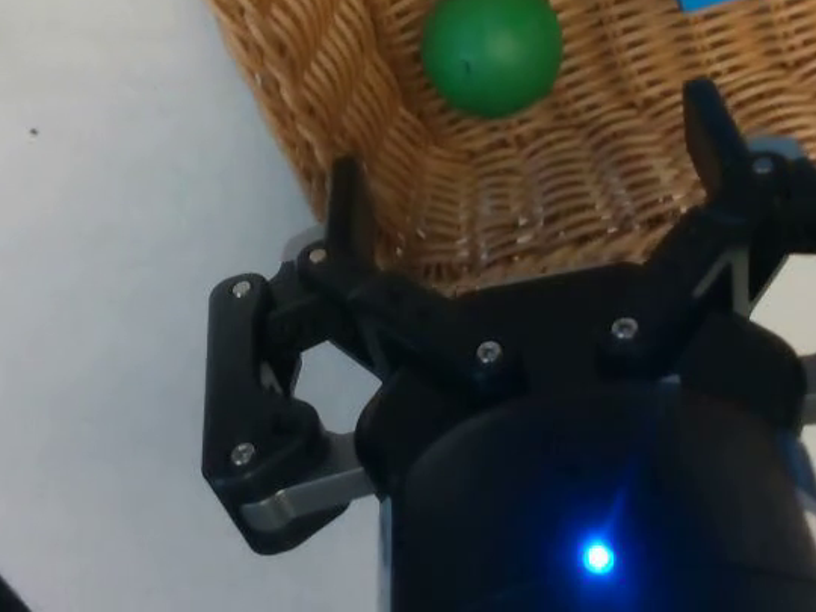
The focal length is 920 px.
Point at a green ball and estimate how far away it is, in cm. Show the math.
Position in the image: (493, 34)
Endpoints: (433, 82), (550, 9)
Apparent size = sqrt((550 - 433)**2 + (82 - 9)**2) = 138 px
Physical size ~ 3.9 cm
Depth = focal length * physical size / apparent size = 920 * 3.9 / 138 = 26.0 cm
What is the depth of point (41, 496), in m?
0.495
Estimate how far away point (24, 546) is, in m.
0.521
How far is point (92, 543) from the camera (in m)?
0.516
